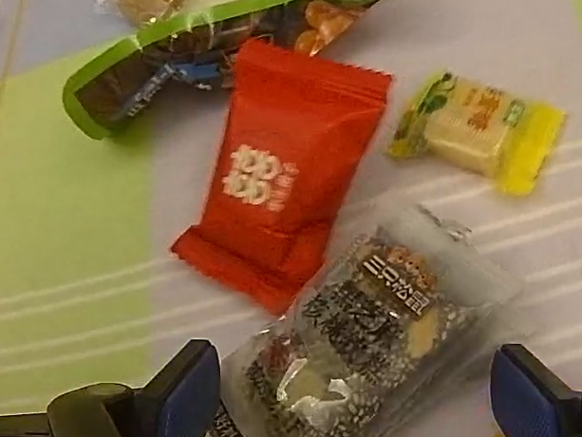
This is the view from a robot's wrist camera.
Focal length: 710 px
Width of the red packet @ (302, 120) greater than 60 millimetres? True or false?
False.
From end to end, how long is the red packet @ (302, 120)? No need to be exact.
67 millimetres.
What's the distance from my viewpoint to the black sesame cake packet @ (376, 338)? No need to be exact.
159 millimetres.
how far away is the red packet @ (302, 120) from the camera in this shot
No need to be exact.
185 millimetres.
